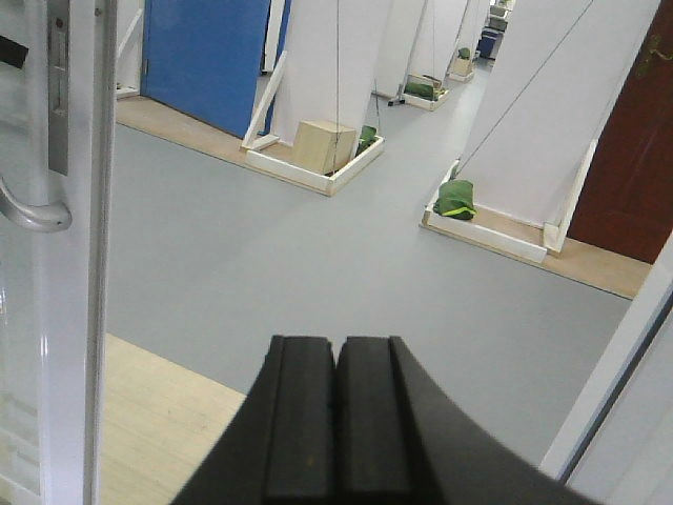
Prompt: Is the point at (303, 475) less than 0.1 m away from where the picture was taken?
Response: yes

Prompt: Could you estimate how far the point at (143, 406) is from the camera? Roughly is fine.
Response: Maybe 1.3 m.

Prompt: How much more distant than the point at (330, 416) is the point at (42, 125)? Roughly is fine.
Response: Close to 0.4 m.

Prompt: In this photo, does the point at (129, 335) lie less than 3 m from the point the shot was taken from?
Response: yes

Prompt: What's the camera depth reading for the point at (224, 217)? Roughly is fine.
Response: 2.2 m or so.

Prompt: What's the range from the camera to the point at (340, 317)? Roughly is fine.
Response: Approximately 1.8 m.

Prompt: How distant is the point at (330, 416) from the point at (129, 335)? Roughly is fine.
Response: About 1.5 m, straight-line.

